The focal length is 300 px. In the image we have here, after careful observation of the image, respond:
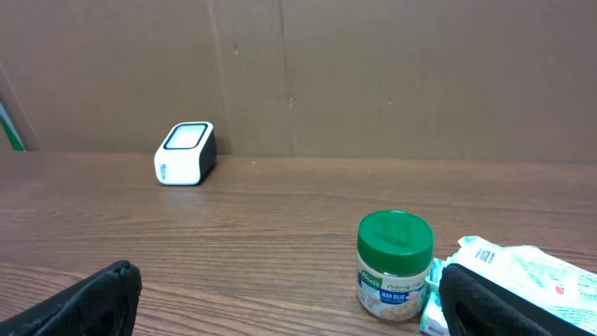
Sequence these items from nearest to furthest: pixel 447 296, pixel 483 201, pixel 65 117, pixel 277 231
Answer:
pixel 447 296, pixel 277 231, pixel 483 201, pixel 65 117

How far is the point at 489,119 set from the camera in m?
0.536

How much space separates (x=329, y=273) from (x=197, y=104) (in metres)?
0.491

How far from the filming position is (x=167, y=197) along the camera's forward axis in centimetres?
53.2

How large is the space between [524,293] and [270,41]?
0.526 metres

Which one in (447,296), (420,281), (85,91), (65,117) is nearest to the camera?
(447,296)

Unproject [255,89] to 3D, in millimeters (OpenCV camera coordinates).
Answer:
(-83, -159, 619)

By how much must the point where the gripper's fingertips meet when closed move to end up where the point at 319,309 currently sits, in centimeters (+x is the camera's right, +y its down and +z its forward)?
(2.4, 10.6, 20.4)

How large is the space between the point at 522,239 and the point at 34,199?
2.617 ft

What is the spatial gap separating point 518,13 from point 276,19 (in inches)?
15.36

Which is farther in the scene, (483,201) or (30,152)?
(30,152)

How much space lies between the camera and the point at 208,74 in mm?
630

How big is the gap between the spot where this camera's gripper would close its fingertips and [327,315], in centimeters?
22.8

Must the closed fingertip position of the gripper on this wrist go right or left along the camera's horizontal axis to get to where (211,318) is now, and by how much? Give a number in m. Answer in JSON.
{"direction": "left", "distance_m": 0.084}

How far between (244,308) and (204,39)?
1.675 ft

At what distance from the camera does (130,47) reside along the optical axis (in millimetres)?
651

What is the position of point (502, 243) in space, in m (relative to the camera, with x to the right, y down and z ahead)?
(0.249, 0.092, 0.362)

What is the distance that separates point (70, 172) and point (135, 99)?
0.217 m

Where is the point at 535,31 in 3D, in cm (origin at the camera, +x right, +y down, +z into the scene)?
(37.4, -21.1, 46.6)

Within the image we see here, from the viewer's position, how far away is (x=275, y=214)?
459 millimetres

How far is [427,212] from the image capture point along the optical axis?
431 millimetres

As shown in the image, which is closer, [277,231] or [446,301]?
[446,301]

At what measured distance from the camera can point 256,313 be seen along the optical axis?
30.1 cm

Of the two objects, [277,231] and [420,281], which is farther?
[277,231]

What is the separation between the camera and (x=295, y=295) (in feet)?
1.038

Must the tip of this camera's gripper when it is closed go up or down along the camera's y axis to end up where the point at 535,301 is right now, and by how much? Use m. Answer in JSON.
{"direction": "down", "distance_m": 0.064}

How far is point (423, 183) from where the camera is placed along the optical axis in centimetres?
50.7
